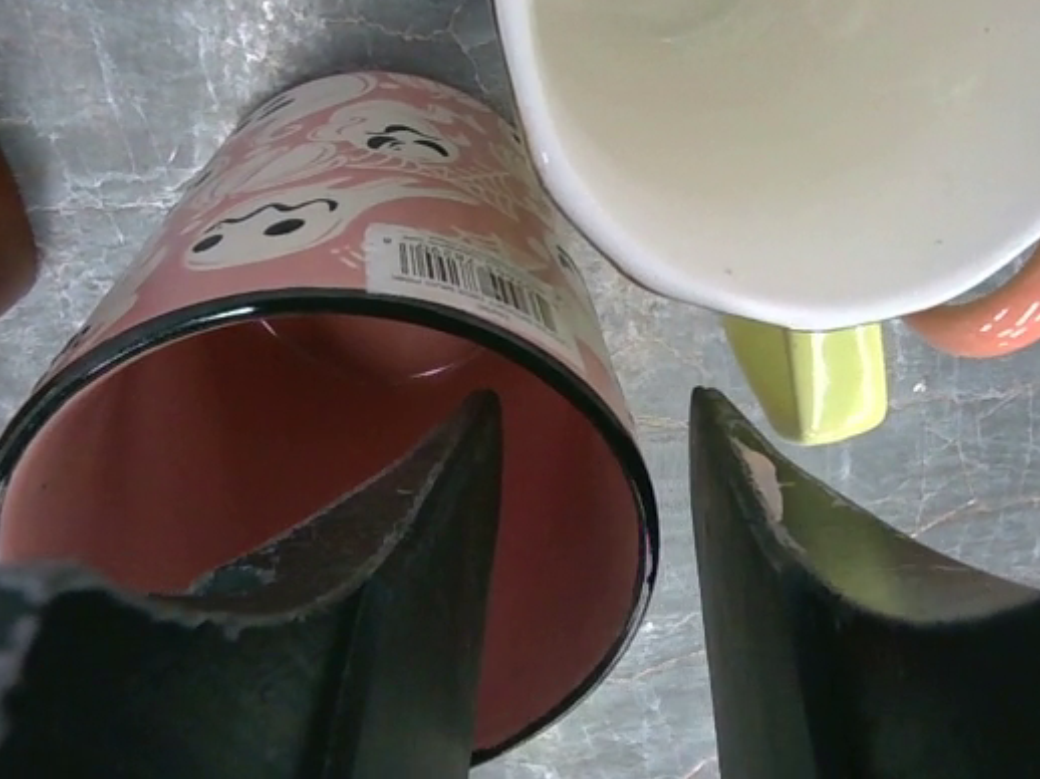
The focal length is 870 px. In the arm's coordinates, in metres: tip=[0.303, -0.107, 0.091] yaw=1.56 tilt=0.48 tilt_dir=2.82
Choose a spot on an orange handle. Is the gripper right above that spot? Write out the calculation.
Orange handle: pixel (994, 324)
Spot straight below the gripper: (592, 410)
Error right in the picture ≈ 0.074 m
Error up in the picture ≈ 0.009 m
Picture right, in the arm's axes = (cos(yaw), sin(yaw)) = (cos(1.56), sin(1.56)) = (0.011, 1.000)
Picture up, in the arm's axes = (-sin(yaw), cos(yaw)) = (-1.000, 0.011)
Move = error right × picture right + error up × picture up = 0.074 × (0.011, 1.000) + 0.009 × (-1.000, 0.011) = (-0.008, 0.074) m
Target = tip + move = (0.303, -0.107) + (-0.008, 0.074) = (0.295, -0.033) m
Length of the move = √((-0.008)² + 0.074²) = 0.074 m
Lined up (within 0.02 m)? 0.074 ≥ 0.02, so no
